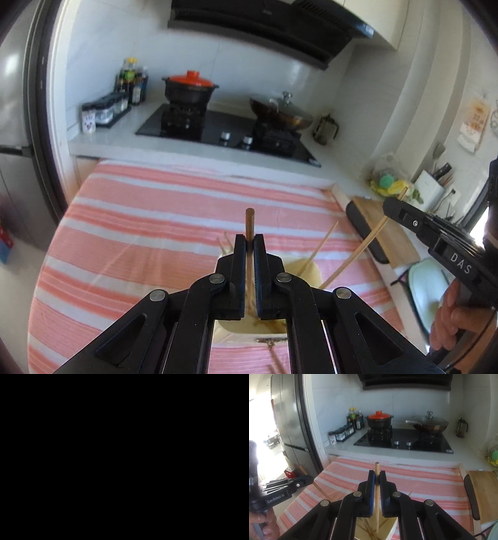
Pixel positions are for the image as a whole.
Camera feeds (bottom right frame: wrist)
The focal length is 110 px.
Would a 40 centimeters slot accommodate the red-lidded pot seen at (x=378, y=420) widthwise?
Yep.
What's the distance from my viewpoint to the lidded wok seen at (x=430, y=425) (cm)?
64.9 centimeters.
